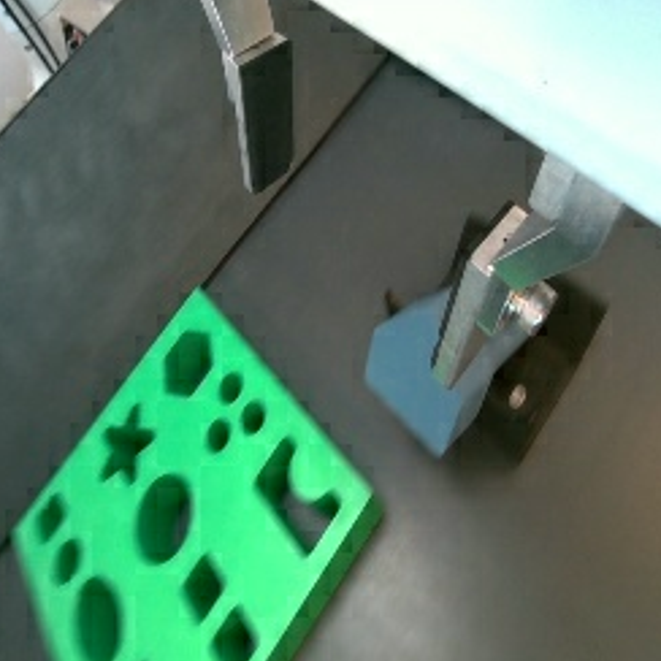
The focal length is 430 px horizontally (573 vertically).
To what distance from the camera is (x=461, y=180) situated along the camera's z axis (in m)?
0.43

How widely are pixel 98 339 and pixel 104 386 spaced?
1.47 inches

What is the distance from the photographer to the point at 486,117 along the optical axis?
17.75 inches

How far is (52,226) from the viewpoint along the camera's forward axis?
1.361ft

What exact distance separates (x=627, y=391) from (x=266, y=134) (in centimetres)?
30.5

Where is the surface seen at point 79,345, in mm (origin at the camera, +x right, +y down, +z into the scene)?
(-260, 12, 432)

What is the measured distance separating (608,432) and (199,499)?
1.018 feet

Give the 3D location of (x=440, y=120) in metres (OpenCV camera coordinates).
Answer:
(0.120, -0.172, 0.466)

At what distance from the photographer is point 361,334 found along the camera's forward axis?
1.307 ft

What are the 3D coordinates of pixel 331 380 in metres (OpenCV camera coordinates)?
(0.001, 0.034, 0.389)

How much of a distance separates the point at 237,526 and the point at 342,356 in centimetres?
14.8

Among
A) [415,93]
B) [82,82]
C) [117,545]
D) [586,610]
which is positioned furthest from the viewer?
[415,93]

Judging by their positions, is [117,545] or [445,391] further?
[117,545]

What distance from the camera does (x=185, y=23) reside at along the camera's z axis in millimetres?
439

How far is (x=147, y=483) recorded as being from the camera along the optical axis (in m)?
0.35

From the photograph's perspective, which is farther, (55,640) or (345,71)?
(345,71)

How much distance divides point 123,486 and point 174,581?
8.3 centimetres

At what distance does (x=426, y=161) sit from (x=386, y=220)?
0.07 meters

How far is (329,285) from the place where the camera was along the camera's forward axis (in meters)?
0.43

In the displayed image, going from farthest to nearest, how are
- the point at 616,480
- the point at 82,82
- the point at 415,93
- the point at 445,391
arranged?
the point at 415,93
the point at 82,82
the point at 616,480
the point at 445,391

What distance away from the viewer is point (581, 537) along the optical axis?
293mm

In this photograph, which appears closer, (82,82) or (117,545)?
(117,545)

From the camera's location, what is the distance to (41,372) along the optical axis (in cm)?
42.2
